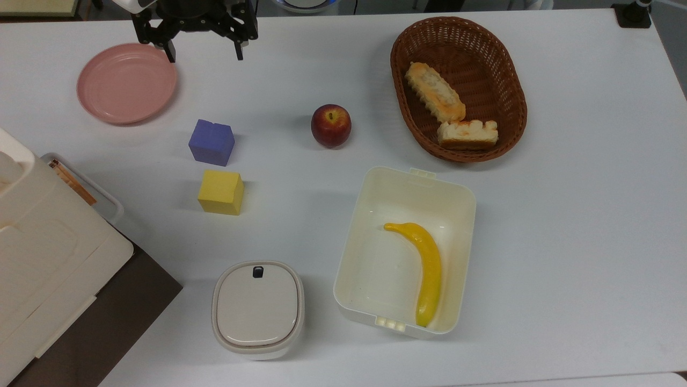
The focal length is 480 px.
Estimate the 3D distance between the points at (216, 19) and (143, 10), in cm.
8.6
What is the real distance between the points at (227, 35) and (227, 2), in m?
0.044
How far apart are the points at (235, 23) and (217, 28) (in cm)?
3.8
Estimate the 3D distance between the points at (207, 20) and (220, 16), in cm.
1.7
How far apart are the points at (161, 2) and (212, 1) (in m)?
0.056
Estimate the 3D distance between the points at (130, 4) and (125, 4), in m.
0.004
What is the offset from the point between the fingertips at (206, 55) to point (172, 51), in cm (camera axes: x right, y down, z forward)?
-4.2, 0.1, -1.9
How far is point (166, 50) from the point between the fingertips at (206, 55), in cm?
5.6
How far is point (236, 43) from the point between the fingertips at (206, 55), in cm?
6.2
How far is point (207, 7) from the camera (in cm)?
55.5
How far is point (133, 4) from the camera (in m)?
0.475
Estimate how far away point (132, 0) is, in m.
0.470
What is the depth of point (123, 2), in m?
0.468
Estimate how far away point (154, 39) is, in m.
0.628
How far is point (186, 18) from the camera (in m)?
0.553
